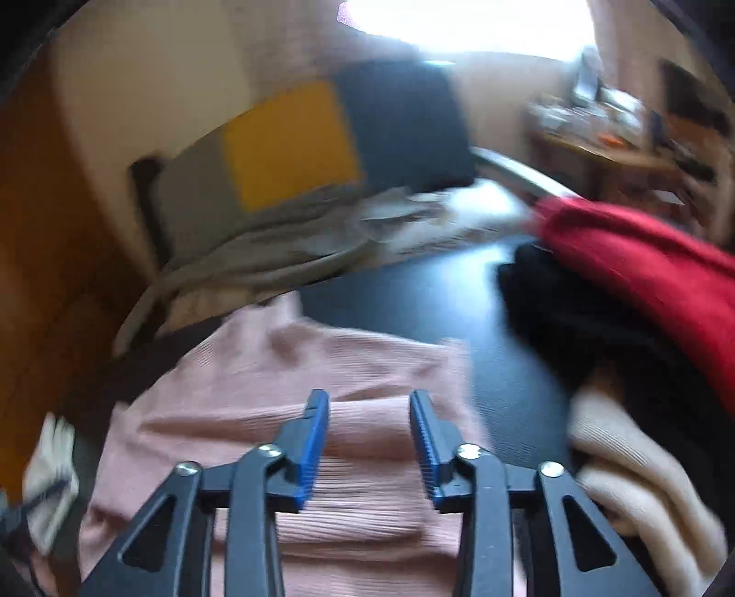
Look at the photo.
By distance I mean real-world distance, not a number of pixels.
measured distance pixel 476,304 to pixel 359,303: 14 cm.
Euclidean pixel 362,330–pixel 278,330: 10 cm.
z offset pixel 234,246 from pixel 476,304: 41 cm.
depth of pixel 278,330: 32 cm.
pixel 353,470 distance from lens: 18 cm.
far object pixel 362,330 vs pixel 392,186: Pixel 392,186.
